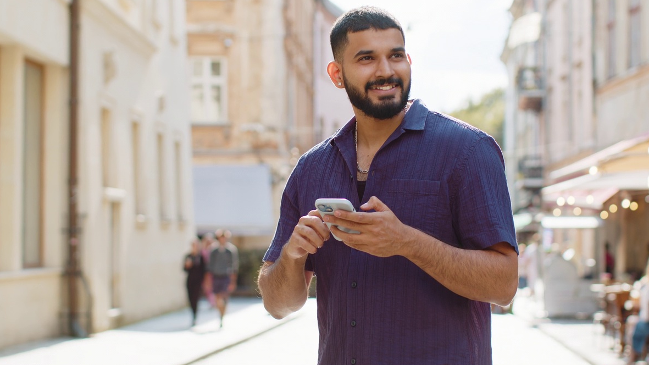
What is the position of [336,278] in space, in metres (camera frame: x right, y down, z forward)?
(0.03, 0.27, 2.73)

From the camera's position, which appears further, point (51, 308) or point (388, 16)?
point (51, 308)

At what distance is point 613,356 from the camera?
14.3 meters

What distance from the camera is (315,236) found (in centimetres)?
259

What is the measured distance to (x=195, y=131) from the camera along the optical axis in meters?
33.1

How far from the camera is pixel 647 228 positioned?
2390 cm

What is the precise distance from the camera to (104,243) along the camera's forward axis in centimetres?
1813

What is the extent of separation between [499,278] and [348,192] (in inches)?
20.3

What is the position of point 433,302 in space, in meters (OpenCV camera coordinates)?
(0.29, 0.31, 2.58)

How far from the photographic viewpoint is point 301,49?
3994 cm

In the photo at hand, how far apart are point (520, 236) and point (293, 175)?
57.5 metres

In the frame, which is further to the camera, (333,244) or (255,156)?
(255,156)

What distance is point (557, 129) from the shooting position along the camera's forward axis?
130 ft

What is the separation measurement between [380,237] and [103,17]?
1678 cm

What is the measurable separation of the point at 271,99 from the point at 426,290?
101ft

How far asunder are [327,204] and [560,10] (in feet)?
123

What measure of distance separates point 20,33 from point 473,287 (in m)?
13.5

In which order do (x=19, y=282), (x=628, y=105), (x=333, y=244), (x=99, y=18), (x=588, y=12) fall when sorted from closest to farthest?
(x=333, y=244)
(x=19, y=282)
(x=99, y=18)
(x=628, y=105)
(x=588, y=12)

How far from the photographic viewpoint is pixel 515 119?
6059 cm

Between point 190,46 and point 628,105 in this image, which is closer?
point 628,105

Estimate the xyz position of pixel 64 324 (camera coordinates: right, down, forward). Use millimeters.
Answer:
(-4363, 2379, 16442)

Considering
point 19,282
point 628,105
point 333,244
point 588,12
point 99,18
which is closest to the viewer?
point 333,244

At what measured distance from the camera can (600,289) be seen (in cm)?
2168
